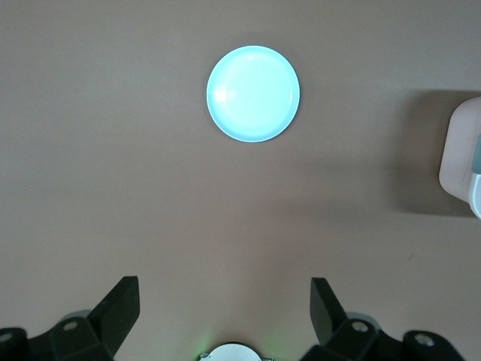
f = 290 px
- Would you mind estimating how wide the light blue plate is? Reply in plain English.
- About 7.3 in across.
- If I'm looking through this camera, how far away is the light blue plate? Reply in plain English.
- The camera is 23.1 in from the light blue plate.
